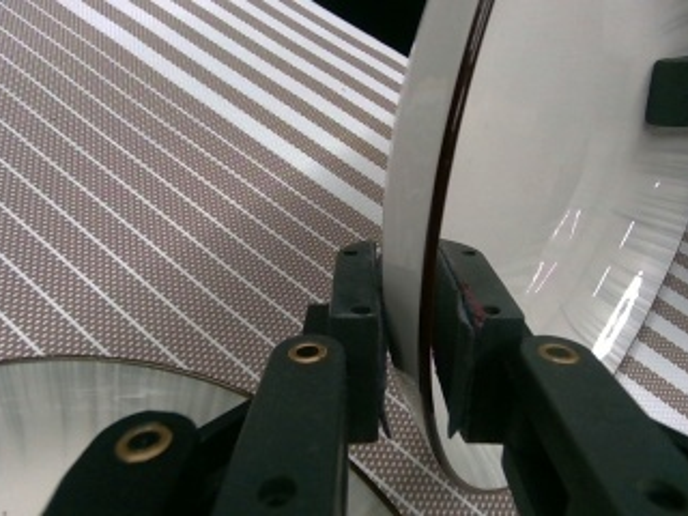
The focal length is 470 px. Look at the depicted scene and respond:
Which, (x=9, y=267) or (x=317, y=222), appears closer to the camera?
(x=9, y=267)

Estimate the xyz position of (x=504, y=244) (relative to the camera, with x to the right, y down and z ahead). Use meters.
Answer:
(0.059, -0.005, 0.170)

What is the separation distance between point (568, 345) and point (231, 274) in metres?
0.134

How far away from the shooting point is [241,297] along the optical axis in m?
0.176

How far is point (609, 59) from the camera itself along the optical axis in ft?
0.517

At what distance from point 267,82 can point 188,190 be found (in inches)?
3.70

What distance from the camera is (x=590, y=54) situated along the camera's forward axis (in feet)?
0.488

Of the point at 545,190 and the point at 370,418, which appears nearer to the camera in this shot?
the point at 370,418

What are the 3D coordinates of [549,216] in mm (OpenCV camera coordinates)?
(82, -17, 183)

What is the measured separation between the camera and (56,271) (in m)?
0.167

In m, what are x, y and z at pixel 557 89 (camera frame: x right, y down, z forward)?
(0.071, -0.056, 0.151)

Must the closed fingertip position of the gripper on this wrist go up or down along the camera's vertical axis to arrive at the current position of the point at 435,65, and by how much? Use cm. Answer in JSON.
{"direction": "up", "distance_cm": 3.5}

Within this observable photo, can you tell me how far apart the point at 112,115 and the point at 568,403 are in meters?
0.228

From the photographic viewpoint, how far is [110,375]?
111mm

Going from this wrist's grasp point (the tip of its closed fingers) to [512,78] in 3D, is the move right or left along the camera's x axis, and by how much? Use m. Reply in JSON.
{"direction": "right", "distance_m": 0.035}

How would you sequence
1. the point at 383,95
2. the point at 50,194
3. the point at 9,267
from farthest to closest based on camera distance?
the point at 383,95 > the point at 50,194 > the point at 9,267

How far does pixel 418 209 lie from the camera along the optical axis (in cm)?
7.2

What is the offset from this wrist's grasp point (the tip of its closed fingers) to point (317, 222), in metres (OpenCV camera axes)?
(-0.025, -0.023, 0.093)

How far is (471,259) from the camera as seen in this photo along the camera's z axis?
95 mm

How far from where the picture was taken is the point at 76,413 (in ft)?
0.369

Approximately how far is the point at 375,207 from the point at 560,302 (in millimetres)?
91

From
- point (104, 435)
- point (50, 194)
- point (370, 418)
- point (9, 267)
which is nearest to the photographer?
point (104, 435)

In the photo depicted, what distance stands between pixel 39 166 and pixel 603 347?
245 mm

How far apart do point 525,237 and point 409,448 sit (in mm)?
89

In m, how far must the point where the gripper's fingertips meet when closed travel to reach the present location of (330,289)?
0.075

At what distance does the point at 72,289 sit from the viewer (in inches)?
6.47

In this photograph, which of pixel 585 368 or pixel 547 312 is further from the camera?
pixel 547 312
